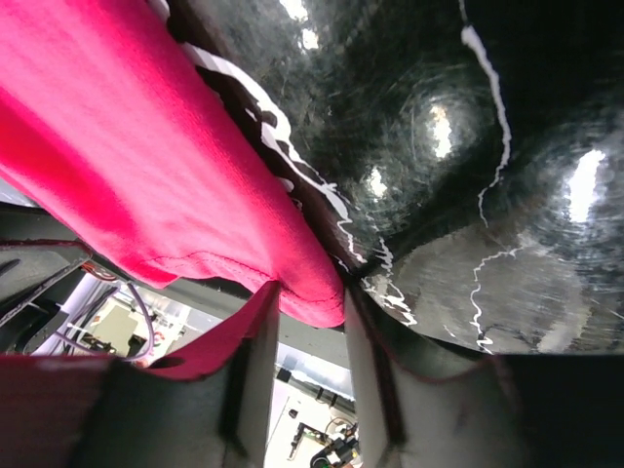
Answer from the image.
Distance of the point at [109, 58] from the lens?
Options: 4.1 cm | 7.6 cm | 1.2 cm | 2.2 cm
7.6 cm
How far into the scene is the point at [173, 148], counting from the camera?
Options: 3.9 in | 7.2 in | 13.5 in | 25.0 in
3.9 in
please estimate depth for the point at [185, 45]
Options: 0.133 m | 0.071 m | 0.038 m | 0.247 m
0.071 m
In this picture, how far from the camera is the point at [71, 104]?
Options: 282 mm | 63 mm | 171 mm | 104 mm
104 mm
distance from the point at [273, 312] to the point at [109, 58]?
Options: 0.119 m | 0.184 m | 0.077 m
0.077 m
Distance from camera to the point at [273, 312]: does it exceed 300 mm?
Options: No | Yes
No
